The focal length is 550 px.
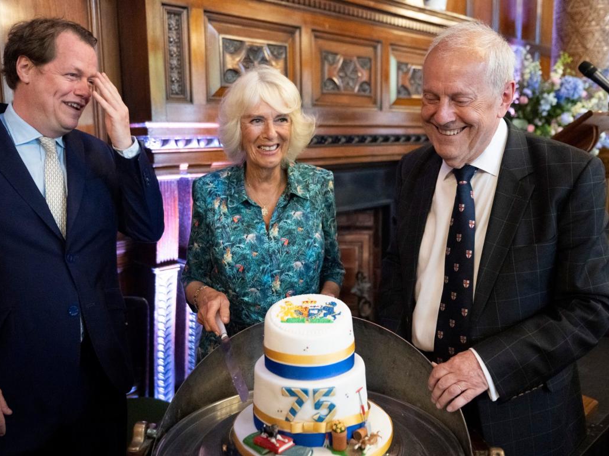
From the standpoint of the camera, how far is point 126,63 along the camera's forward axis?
2.21 meters

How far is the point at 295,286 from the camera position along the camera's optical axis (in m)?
1.70

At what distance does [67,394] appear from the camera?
60.9 inches

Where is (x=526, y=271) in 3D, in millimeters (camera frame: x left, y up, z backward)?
(-507, -99, -1270)

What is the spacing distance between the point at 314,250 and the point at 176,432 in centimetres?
79

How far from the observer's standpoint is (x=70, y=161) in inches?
61.8

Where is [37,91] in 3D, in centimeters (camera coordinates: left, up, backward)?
(72, 37, -148)

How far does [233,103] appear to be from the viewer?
1.73 meters

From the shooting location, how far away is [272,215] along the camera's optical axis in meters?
1.72

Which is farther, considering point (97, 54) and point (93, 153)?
point (97, 54)

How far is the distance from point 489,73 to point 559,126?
2471 mm

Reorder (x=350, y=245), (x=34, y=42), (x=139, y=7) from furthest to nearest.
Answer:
(x=350, y=245) → (x=139, y=7) → (x=34, y=42)

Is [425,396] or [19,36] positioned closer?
[425,396]

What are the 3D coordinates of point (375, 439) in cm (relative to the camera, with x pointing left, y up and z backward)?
(-12, -37, -97)

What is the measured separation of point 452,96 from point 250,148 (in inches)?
26.2

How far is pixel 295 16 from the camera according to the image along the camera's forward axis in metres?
2.62

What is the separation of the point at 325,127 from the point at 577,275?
1779 millimetres

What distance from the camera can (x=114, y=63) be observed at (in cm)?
221

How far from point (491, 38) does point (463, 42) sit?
2.9 inches

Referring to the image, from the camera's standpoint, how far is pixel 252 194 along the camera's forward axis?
176 centimetres

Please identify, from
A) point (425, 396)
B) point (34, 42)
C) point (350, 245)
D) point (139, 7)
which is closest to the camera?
point (425, 396)

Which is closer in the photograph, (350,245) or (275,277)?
(275,277)

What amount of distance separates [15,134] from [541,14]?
4.36 metres
